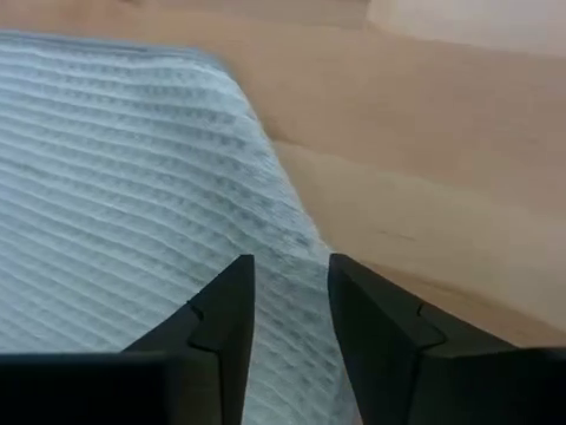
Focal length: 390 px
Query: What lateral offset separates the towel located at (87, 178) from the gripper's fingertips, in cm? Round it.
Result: left: 9 cm
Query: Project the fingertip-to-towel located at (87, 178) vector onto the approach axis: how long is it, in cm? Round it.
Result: 7 cm
